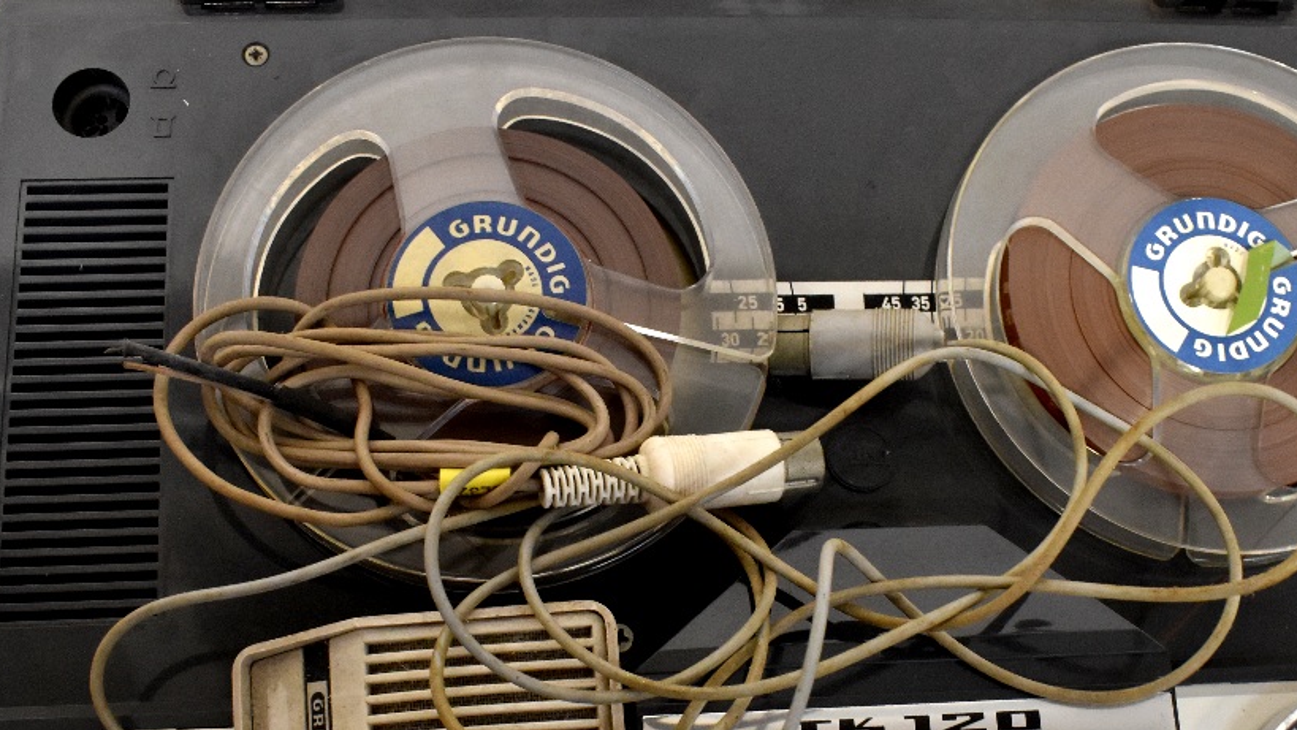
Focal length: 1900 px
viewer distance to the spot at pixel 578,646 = 41.8 cm.
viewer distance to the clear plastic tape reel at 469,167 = 48.0 cm.
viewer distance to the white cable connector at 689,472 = 44.1 cm.
